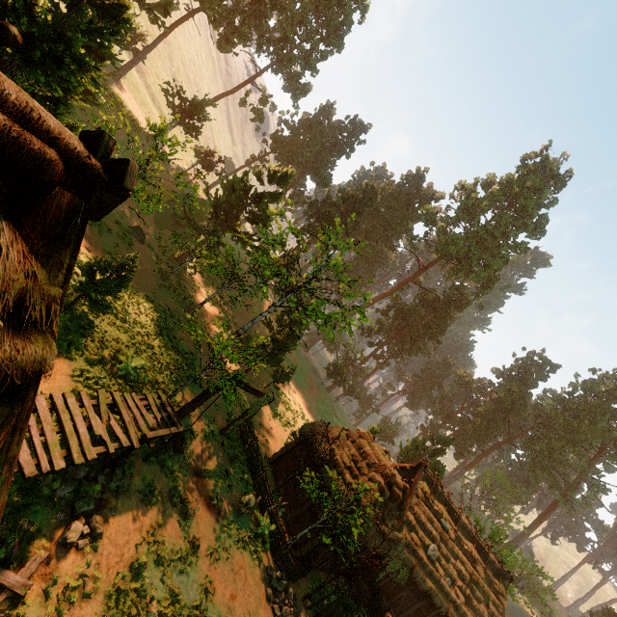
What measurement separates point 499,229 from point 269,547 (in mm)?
53172

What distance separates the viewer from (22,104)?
101 inches

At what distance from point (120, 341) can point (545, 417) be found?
2831 inches

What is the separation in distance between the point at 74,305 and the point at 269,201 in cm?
2016

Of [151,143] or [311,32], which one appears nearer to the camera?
[151,143]

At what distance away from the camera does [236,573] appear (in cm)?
1197

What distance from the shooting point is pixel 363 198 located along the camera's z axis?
52000mm

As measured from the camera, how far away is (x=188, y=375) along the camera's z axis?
17.9 m

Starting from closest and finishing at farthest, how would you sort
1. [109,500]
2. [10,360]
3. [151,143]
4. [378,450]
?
1. [10,360]
2. [109,500]
3. [378,450]
4. [151,143]

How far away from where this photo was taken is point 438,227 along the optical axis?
4972 centimetres

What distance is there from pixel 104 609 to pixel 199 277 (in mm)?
27646

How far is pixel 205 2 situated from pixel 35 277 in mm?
36807

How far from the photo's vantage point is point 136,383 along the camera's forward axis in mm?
13219

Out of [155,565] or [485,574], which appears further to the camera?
[485,574]

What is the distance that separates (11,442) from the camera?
3004 mm

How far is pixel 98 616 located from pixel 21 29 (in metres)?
14.6

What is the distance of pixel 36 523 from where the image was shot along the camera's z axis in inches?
287

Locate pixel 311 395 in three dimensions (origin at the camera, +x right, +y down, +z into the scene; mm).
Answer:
(490, 12682, 44844)

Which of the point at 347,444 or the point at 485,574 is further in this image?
the point at 485,574

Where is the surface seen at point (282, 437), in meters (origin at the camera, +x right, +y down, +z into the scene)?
(-2.13, 10.73, 25.72)

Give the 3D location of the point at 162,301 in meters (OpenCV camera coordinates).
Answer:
(-10.36, -0.51, 21.89)

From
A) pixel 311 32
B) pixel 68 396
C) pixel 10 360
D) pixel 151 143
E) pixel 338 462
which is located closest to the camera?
pixel 10 360

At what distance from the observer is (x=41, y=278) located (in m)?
2.99
